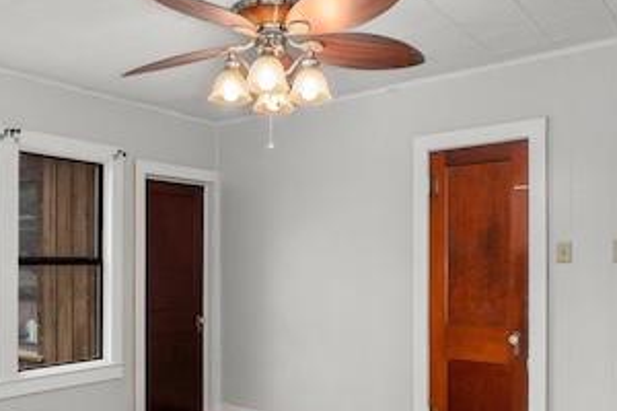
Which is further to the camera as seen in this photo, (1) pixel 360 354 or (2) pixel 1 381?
(1) pixel 360 354

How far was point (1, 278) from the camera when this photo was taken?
3.88m

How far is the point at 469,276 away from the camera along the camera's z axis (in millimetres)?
4409

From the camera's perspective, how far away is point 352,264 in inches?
194

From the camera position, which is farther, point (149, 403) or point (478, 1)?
point (149, 403)

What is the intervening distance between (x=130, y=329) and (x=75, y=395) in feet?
2.30

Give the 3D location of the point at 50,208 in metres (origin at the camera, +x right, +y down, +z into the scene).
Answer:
(-1.98, 0.02, 4.49)

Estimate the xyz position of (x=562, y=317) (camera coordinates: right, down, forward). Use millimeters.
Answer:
(1570, 727, 4068)

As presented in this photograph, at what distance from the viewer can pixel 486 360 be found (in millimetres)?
4287

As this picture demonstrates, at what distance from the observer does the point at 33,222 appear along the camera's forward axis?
4328 millimetres

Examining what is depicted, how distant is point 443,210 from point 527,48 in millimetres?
1144

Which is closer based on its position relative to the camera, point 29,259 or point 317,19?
point 317,19

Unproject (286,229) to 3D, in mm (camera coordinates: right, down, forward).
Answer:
(-208, 219, 5310)

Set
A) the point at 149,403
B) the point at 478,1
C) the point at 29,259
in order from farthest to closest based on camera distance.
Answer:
the point at 149,403 > the point at 29,259 > the point at 478,1

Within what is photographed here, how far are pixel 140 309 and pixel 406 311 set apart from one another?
6.90 ft

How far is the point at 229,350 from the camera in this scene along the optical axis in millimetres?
5559

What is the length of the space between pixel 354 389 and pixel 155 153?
2554 mm

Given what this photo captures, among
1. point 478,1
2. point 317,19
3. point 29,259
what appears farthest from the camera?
point 29,259

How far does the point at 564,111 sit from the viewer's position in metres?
4.20

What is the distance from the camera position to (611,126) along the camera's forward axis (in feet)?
13.3

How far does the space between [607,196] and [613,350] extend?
0.93 meters

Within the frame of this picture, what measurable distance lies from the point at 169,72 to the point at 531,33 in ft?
7.41

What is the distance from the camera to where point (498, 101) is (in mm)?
4421
